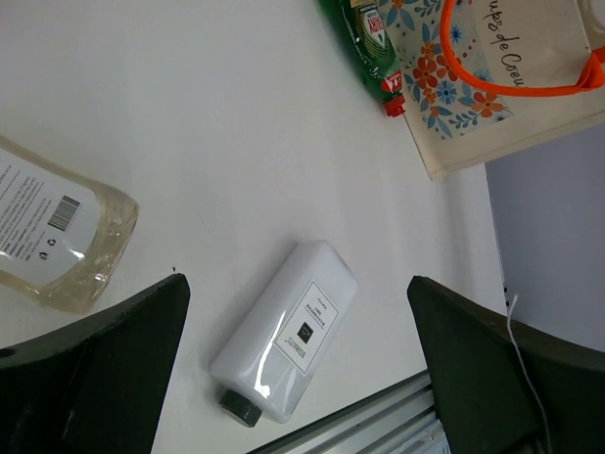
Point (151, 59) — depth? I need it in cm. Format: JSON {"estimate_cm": 33.6}
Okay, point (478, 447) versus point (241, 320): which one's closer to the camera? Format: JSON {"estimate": "point (478, 447)"}
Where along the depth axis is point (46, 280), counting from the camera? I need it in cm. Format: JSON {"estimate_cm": 22.4}
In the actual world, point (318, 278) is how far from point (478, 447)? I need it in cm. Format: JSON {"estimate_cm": 28.0}
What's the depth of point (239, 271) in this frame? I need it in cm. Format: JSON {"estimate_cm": 36.4}
